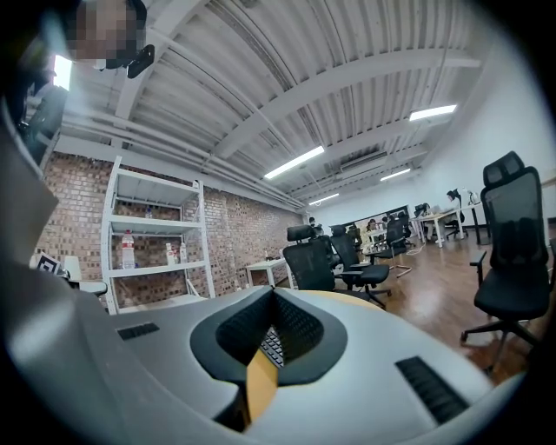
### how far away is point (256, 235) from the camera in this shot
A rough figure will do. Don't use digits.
two hundred eighty-nine centimetres

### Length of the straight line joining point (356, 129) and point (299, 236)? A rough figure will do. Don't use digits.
two hundred forty-eight centimetres

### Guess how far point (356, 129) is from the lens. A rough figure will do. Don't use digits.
two hundred four centimetres

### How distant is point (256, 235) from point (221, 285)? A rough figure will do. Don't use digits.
one hundred thirty-two centimetres

